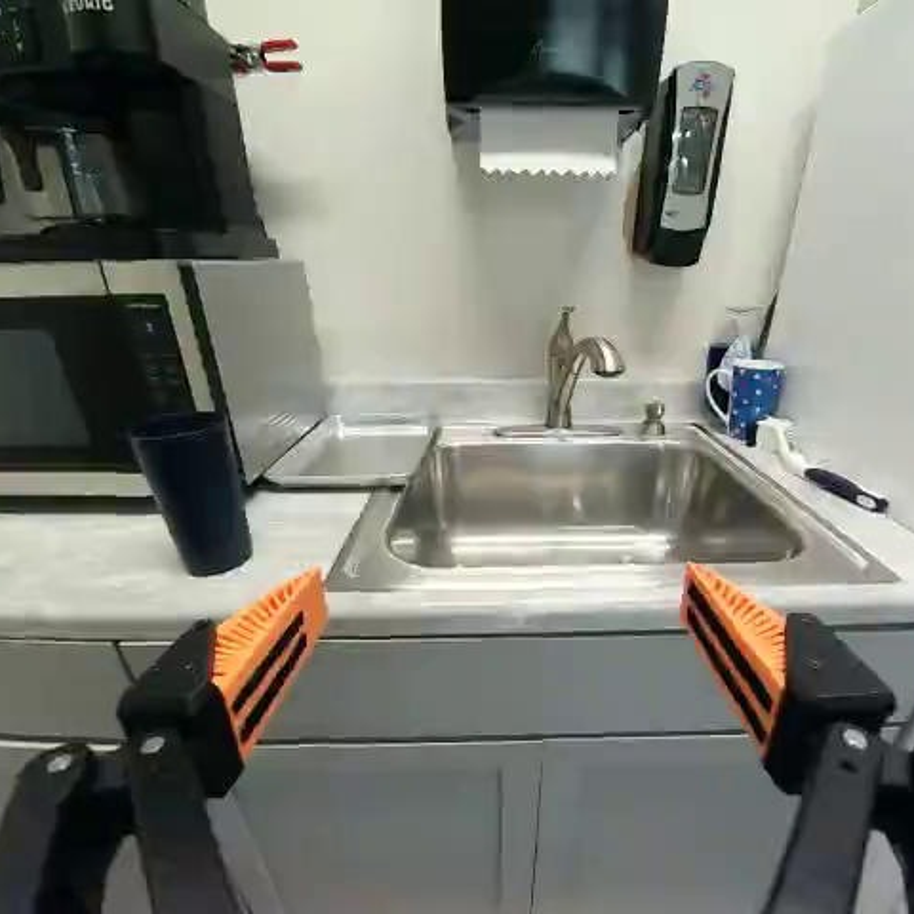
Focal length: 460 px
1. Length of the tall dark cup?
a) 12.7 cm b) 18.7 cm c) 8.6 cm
b
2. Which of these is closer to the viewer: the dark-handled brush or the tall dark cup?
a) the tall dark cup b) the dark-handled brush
a
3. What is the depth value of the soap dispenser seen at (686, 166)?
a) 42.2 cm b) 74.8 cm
b
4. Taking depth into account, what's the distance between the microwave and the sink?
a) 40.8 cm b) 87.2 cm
b
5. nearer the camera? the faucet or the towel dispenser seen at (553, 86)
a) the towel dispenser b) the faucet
a
